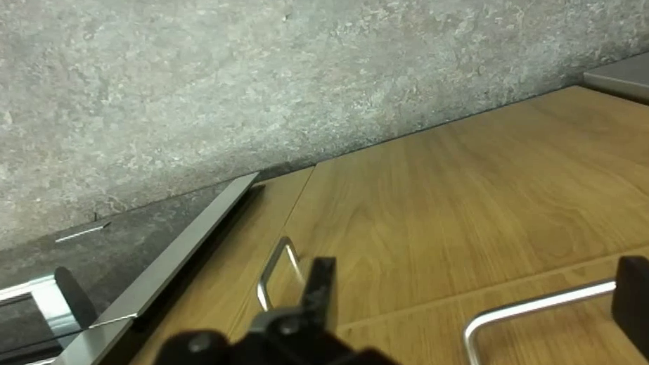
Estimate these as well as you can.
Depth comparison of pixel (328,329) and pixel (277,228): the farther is pixel (277,228).
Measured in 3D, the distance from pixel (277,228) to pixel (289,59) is 0.45 metres.
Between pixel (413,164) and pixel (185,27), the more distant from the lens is pixel (185,27).
